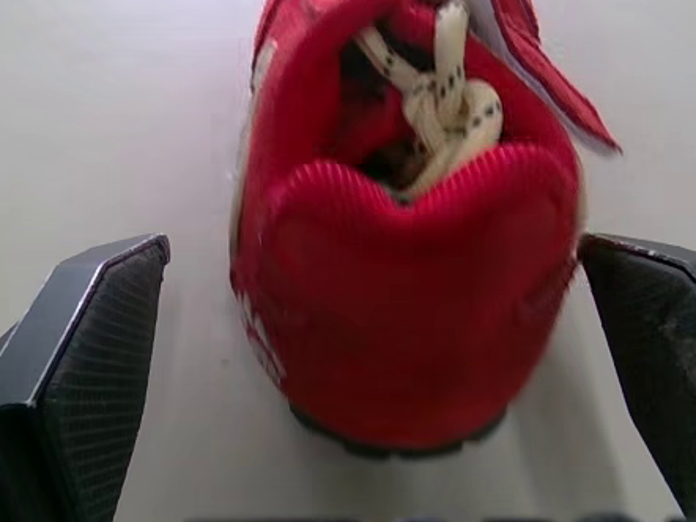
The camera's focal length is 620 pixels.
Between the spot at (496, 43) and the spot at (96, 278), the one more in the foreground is the spot at (96, 278).
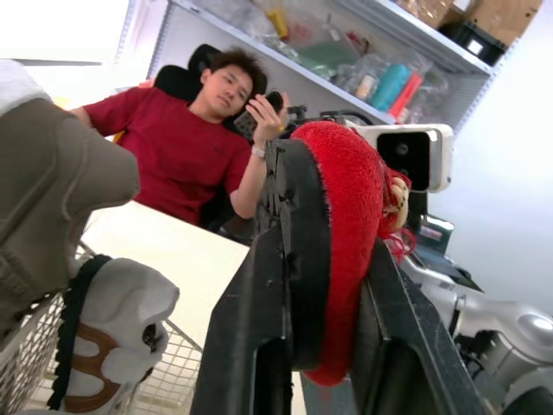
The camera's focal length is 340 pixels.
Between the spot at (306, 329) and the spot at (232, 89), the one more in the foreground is the spot at (306, 329).
